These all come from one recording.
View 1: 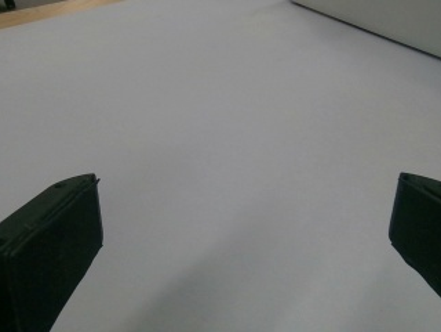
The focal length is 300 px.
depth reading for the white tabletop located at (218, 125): 229 millimeters
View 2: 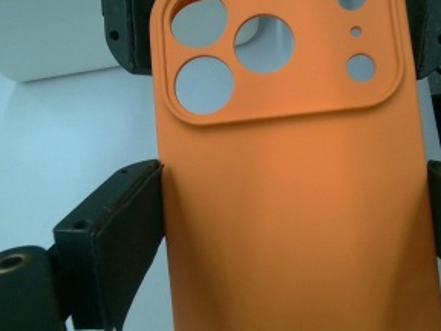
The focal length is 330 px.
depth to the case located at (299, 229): 82 millimeters
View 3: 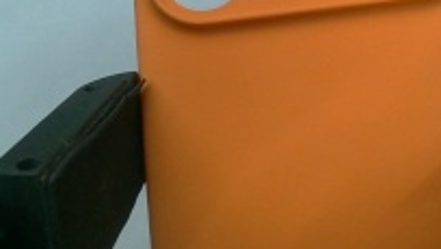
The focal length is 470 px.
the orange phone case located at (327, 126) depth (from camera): 83 millimeters
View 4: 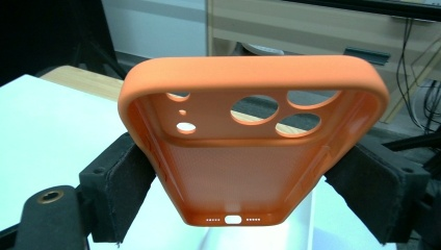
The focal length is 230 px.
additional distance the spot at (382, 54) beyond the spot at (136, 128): 1077 millimeters
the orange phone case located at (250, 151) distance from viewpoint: 87 millimeters
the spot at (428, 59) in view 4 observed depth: 1079 millimeters
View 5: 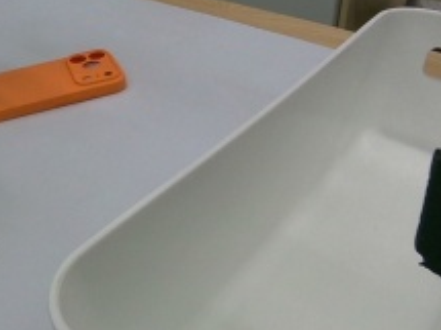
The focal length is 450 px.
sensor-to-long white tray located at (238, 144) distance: 189 millimeters
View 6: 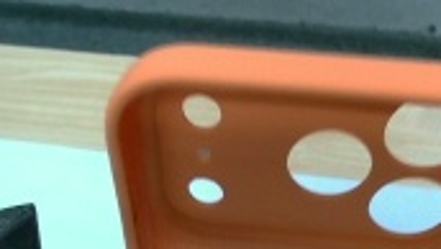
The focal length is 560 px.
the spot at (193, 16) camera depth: 1426 millimeters
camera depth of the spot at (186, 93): 94 millimeters
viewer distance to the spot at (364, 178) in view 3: 82 millimeters
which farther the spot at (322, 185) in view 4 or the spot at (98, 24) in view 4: the spot at (98, 24) in view 4
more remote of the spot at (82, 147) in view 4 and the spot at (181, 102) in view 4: the spot at (82, 147) in view 4
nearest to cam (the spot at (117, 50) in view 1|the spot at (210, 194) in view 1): the spot at (210, 194) in view 1
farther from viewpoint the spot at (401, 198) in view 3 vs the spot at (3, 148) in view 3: the spot at (3, 148) in view 3
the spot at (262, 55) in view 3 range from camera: 85 millimeters
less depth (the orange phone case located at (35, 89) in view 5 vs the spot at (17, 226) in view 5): the spot at (17, 226) in view 5
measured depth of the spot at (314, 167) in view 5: 278 millimeters
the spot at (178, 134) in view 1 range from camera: 218 millimeters
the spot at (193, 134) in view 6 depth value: 100 millimeters
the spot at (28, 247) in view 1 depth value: 58 millimeters
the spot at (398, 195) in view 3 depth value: 81 millimeters
